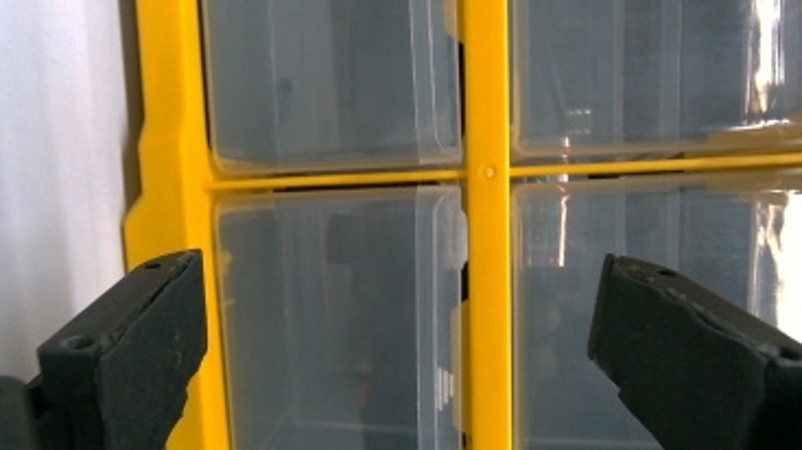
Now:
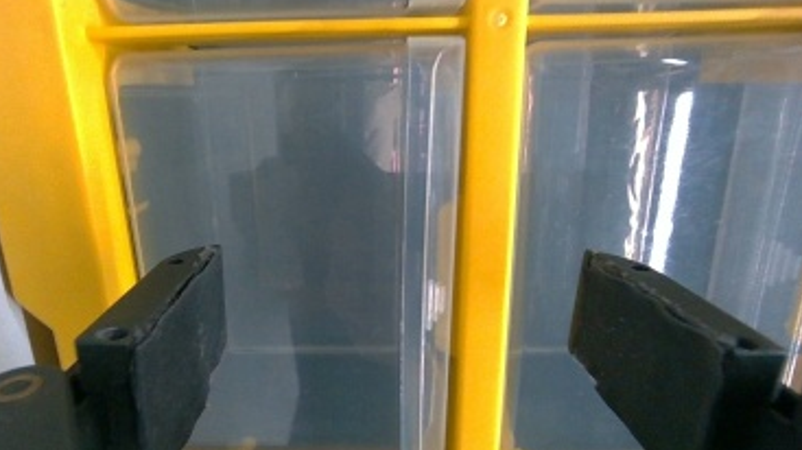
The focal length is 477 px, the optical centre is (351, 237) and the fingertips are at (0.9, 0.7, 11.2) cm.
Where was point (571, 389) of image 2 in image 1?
out of view
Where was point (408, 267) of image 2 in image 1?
[421, 356]
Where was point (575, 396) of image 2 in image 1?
out of view
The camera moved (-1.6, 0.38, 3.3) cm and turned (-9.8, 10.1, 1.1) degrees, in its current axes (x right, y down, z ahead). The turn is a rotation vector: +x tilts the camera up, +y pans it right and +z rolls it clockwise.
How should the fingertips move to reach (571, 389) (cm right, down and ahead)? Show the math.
Same point in image 1: out of view, so can't triangulate
Depth ≈ 12.4 cm
Right of the camera = (x − centre x) × depth ÷ focal length = (571 − 351) × 12.4 ÷ 477 = 5.7 cm
Down from the camera = (y − centre y) × depth ÷ focal length = (389 − 237) × 12.4 ÷ 477 = 4.0 cm
From the fingertips = (right, down, depth) − fingertips = (5.7, 4.0, 12.4) − (0.9, 0.7, 11.2) = (4.8, 3.3, 1.2) cm
Between the fingers? no
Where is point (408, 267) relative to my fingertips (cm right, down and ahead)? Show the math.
Same point in image 1: (421, 356)
Lens distortion: small
Corrected for the turn = (421, 356) rotated by (9.8, -10.1, -1.1) degrees = (337, 271)
Parallax in x = 337 − 408 = -71 px
Pixels from centre = 337 − 351 = -14 px
Depth = (focal length × move right − pixels from centre × move ahead) ÷ parallax = (477 × (-1.6) − (-14) × 3.3) ÷ (-71) = (-763.2 − (-46.2)) ÷ (-71) = -717 ÷ (-71) = 10.1 cm
Right of the camera = (x − centre x) × depth ÷ focal length = (408 − 351) × 10.1 ÷ 477 = 1.2 cm
Down from the camera = (y − centre y) × depth ÷ focal length = (267 − 237) × 10.1 ÷ 477 = 0.6 cm
From the fingertips = (right, down, depth) − fingertips = (1.2, 0.6, 10.1) − (0.9, 0.7, 11.2) = (0.3, -0.1, -1.1) cm
Between the fingers? yes
